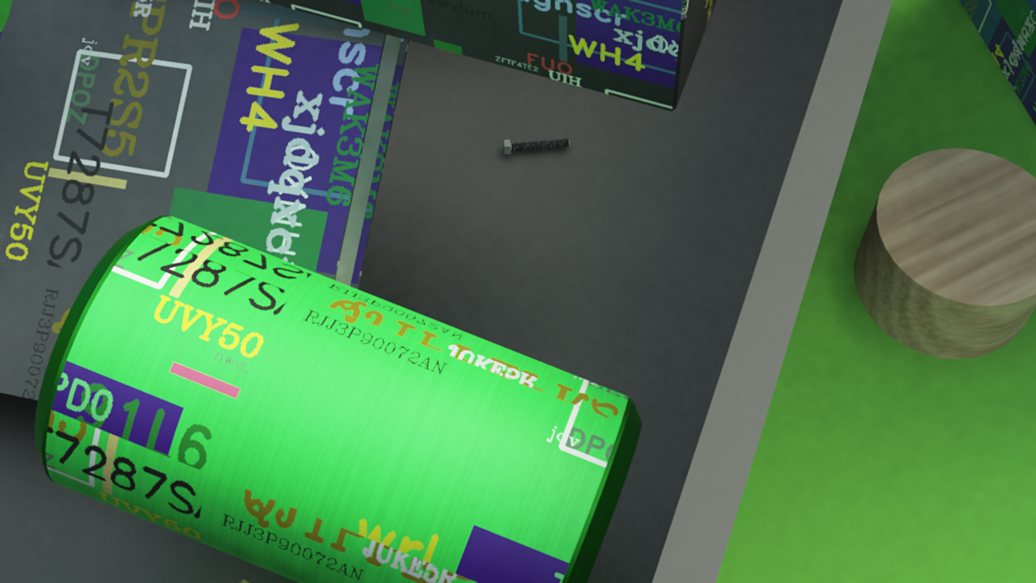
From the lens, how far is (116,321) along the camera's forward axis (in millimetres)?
303

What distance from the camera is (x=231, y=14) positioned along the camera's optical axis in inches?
15.10

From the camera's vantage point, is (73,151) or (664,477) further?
(664,477)

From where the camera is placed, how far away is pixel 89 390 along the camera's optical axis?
0.302 meters

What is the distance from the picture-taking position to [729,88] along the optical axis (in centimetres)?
48.7

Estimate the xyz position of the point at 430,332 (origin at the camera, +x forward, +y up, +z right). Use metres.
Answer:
(0.319, -0.009, -0.019)

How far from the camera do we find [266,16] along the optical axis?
38.1 cm

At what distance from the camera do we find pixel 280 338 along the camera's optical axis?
0.305 m

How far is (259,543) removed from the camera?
1.015 ft

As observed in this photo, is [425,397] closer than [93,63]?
Yes

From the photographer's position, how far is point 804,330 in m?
0.443

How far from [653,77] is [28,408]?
8.23 inches

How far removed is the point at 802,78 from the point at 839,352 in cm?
10.3

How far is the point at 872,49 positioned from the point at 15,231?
232 mm

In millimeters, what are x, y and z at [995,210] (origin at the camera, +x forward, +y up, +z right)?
(429, 24, 141)

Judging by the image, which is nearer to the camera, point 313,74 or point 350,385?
point 350,385

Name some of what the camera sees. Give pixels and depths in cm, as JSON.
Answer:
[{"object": "bolt", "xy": [533, 145], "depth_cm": 47.0}, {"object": "cylinder", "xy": [951, 253], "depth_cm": 42.0}]

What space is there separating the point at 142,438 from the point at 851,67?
6.36 inches
